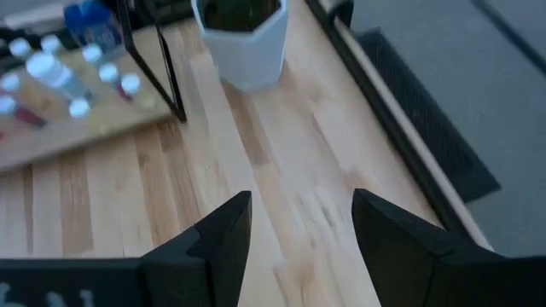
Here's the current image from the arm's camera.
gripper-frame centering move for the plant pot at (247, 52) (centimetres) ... left: 5.3 and up: 5.5
